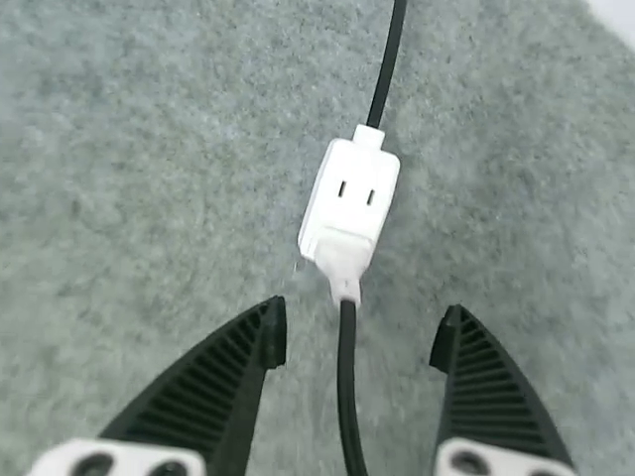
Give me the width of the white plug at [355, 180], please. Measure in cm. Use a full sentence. The white plug at [355, 180] measures 3.0 cm across.
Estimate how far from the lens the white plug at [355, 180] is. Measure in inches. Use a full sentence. In camera coordinates, the white plug at [355, 180] has a depth of 7.0 in.
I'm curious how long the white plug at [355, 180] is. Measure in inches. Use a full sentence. The span of the white plug at [355, 180] along its longest direction is 2.5 in.
